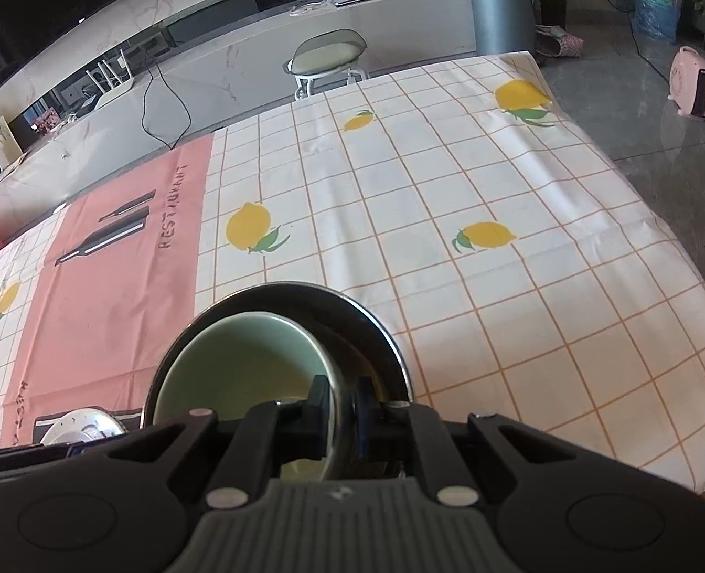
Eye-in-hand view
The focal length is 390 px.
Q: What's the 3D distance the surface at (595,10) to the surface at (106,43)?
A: roughly 2371 mm
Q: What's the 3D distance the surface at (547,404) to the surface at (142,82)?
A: roughly 1628 mm
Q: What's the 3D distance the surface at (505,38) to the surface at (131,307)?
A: roughly 1422 mm
